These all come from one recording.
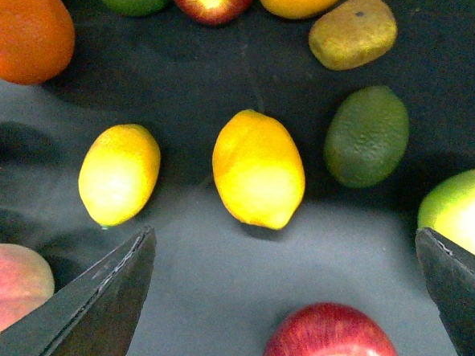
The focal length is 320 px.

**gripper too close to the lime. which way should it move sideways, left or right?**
Left.

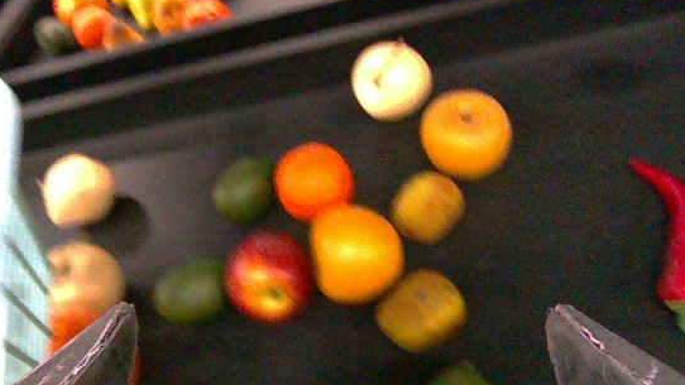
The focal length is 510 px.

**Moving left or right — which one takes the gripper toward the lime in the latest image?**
Left.

